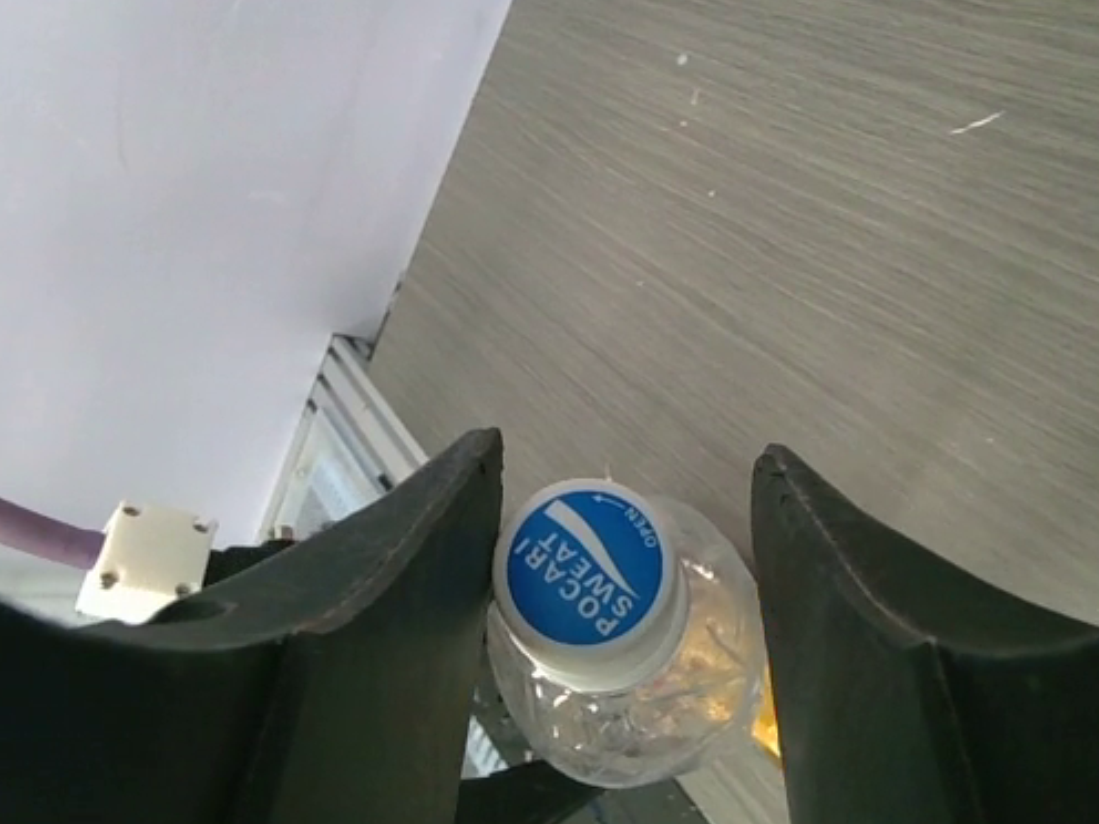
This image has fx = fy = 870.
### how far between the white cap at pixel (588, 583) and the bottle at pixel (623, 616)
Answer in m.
0.007 m.

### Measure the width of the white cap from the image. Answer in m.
0.028 m.

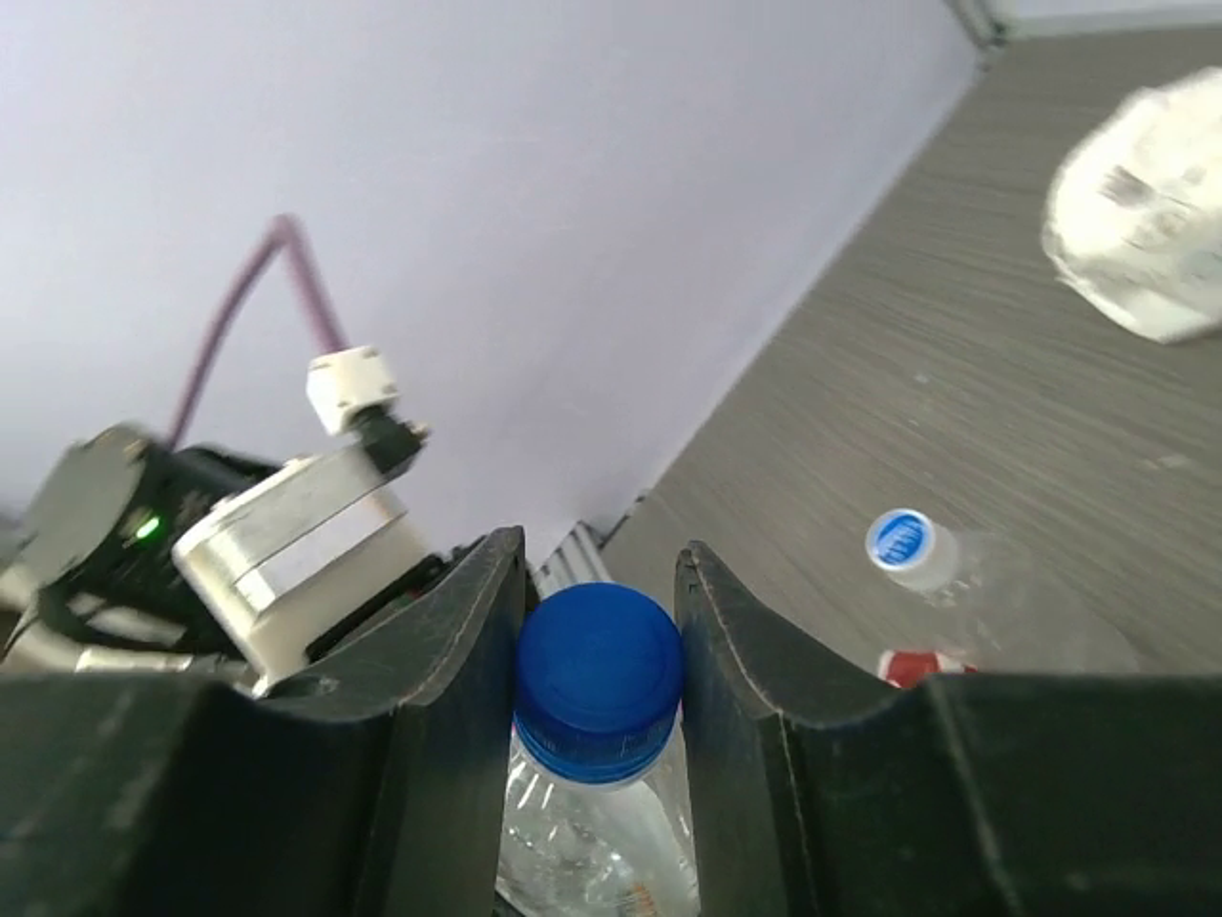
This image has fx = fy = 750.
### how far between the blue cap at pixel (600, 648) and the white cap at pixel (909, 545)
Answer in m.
0.224 m.

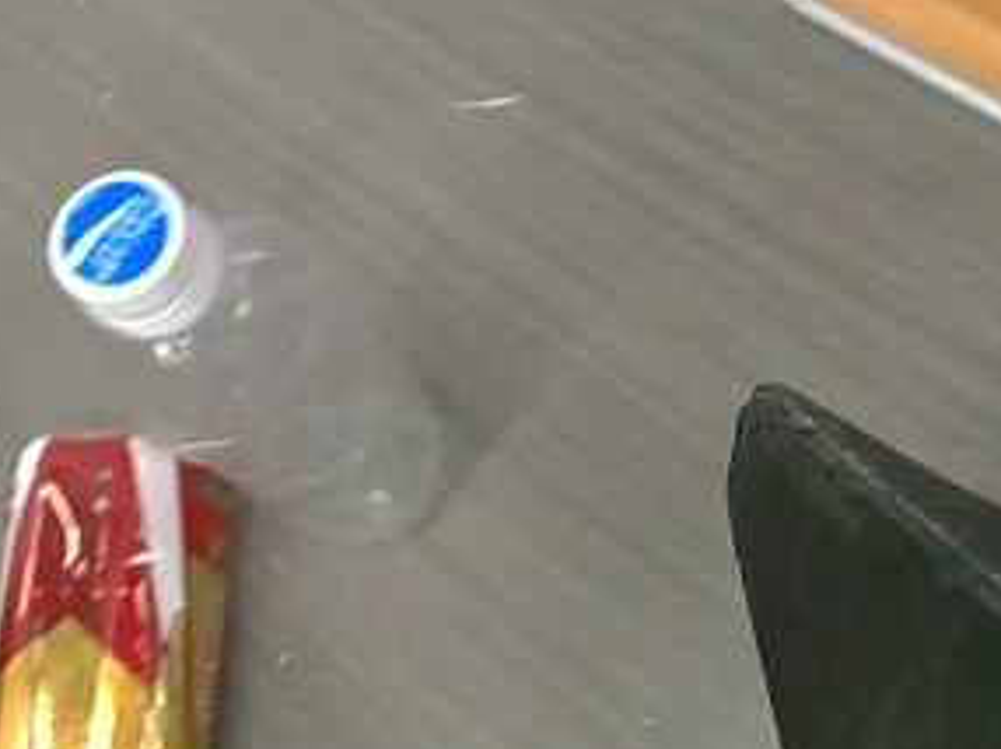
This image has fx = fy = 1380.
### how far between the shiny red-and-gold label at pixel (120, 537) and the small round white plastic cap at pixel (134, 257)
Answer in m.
0.166 m.

